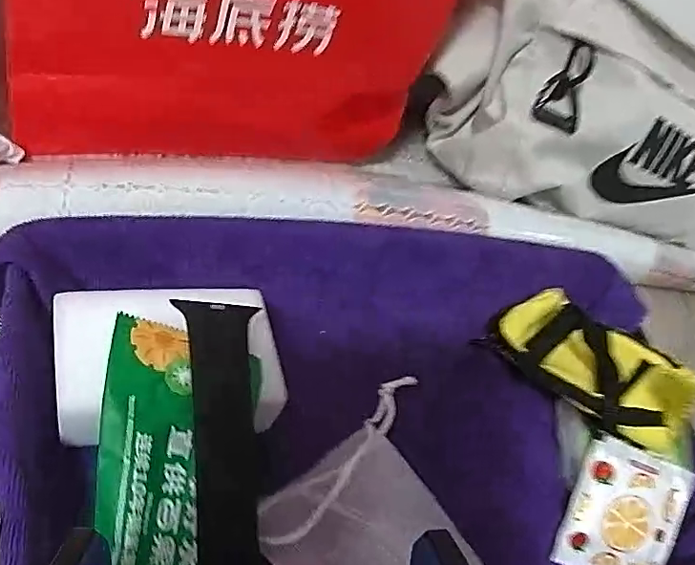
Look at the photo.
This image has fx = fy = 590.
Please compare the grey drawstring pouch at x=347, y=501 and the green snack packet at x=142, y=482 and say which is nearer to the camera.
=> green snack packet
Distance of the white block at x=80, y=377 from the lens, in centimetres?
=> 17.2
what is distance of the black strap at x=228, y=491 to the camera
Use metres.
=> 0.171
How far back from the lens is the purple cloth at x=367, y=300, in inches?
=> 11.0
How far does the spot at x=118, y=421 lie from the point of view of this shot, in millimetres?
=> 167
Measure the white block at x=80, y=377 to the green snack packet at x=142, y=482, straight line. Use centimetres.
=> 4.0
